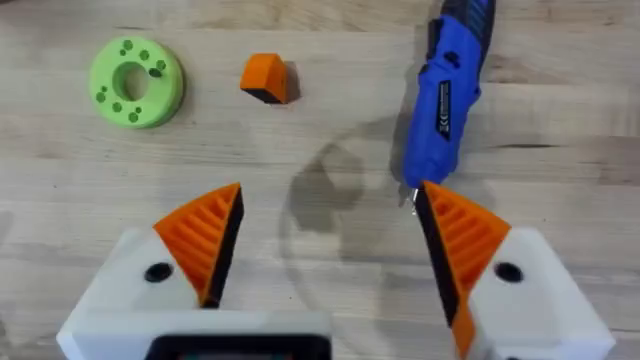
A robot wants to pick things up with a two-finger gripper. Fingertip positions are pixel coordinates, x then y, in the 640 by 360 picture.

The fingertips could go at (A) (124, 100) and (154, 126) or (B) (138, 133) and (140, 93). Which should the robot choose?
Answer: B

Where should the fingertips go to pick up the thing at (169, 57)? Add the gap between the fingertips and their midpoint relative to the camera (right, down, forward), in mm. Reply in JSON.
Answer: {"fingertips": [[141, 82], [154, 32]], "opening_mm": 51, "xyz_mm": [-175, -117, 362]}

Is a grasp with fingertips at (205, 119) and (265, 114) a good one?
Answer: No

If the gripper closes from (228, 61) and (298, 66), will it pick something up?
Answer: Yes

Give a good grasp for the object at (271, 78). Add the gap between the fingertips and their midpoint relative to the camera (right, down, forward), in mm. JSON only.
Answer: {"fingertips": [[238, 74], [287, 73]], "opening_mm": 42, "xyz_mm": [-51, -83, 303]}

